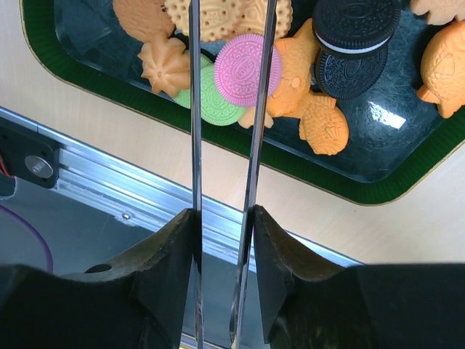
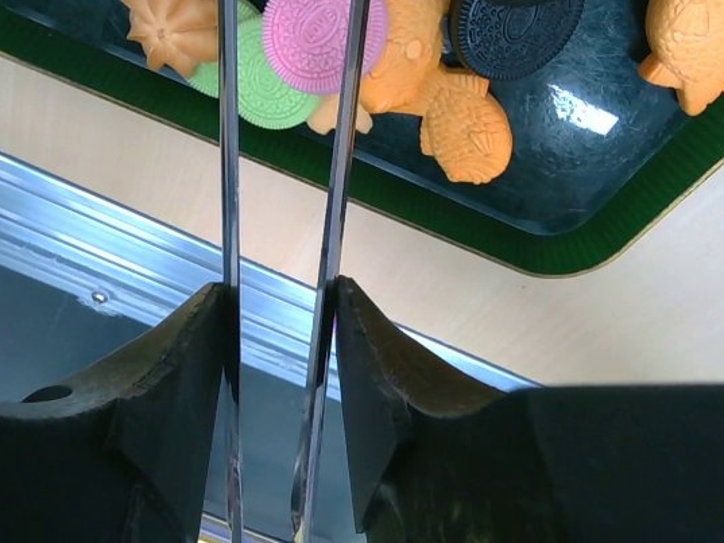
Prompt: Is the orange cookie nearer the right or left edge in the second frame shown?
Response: Right

